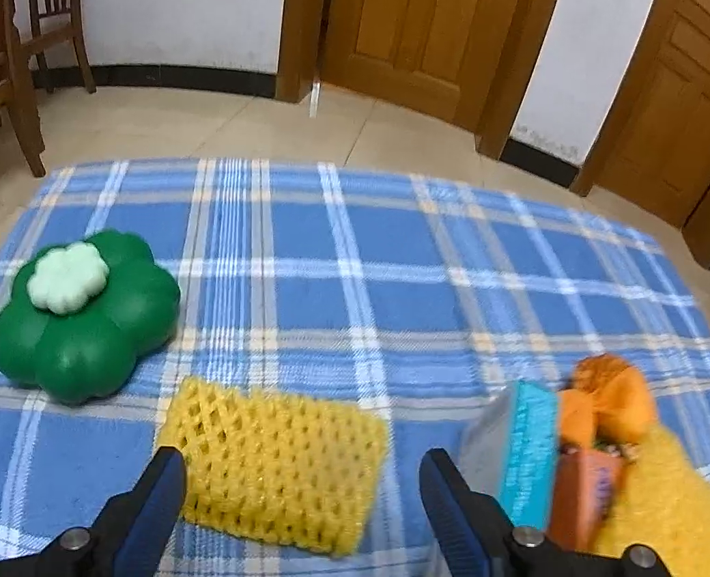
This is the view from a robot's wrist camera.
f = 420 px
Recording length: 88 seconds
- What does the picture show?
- A gripper's view of a blue plaid surface holding a green flower-shaped object, a yellow mesh piece and a cluster of colourful items, with wooden doors and a chair behind.
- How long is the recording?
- The recording is 88 seconds long.
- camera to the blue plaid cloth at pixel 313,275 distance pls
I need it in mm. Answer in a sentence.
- From the viewpoint of this photo, the blue plaid cloth at pixel 313,275 is 225 mm away.
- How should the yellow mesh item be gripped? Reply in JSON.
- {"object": "yellow mesh item", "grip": "close the fingers on opposite edges", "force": "gentle", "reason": "it looks soft and easily squashed"}
